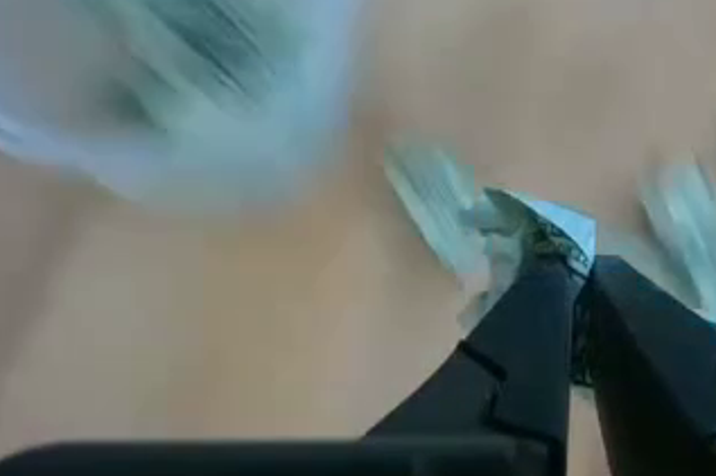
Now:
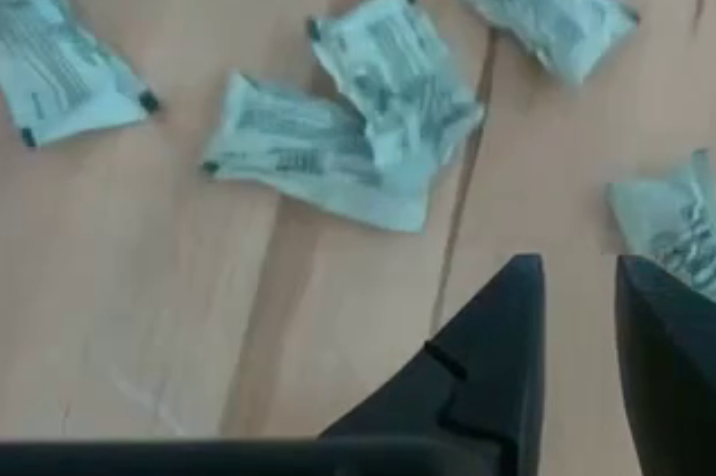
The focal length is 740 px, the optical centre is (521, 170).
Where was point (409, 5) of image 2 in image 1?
[705, 177]
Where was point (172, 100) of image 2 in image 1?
hidden
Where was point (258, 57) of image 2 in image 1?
[594, 211]
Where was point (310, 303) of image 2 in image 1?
hidden
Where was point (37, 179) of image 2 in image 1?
[435, 297]
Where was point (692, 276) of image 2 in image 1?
out of view
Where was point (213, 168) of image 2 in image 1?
hidden
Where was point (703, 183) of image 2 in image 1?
out of view
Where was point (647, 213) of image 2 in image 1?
out of view
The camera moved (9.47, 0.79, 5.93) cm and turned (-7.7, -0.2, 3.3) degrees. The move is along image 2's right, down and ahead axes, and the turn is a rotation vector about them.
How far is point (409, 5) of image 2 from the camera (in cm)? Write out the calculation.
In image 1: (705, 177)
Lens distortion: small
With the camera's turn undone = (705, 177) rotated by (7.7, 0.2, -3.3) degrees = (707, 66)
Disparity in x = 707 - 409 = 298 px
Pixels from centre = 707 - 521 = 186 px
Depth = (focal length * move right - pixels from centre * move ahead) / disparity = (740 * 9.47 - 186 * 5.93) / 298 = (7007.8 - 1102.98) / 298 = 5904.82 / 298 = 19.8 cm
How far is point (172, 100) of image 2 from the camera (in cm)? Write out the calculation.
In image 1: hidden, so can't triangulate
Depth ~ 18.9 cm
